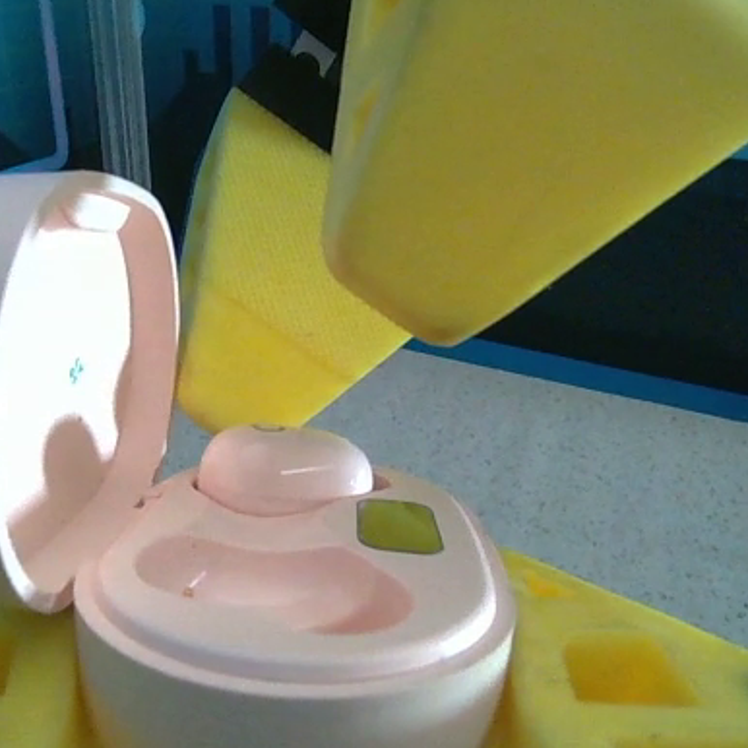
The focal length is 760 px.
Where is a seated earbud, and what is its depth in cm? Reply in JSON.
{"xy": [258, 467], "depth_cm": 8.4}
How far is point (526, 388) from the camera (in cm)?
66.1
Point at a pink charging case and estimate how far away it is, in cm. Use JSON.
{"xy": [374, 593], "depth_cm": 6.8}
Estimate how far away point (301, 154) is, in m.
0.131
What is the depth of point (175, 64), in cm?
79.6
